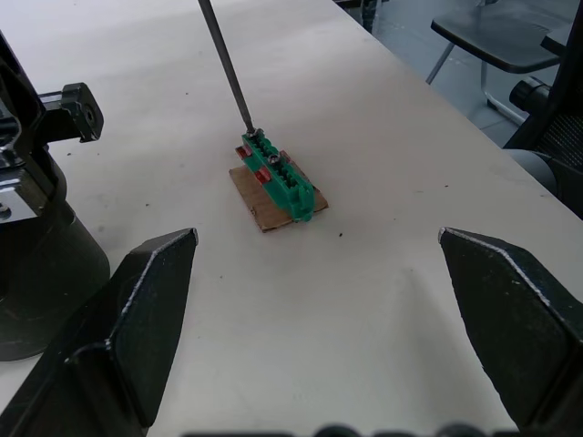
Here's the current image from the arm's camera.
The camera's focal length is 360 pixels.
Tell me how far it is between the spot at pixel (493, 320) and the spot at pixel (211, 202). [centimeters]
around 10.8 cm
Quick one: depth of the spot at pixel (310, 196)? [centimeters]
around 12.8 cm
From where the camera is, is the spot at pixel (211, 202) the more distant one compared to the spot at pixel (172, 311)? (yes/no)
yes
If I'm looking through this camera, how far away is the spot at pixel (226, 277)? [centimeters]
around 12.4 cm
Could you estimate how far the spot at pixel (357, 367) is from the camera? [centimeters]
around 10.1 cm
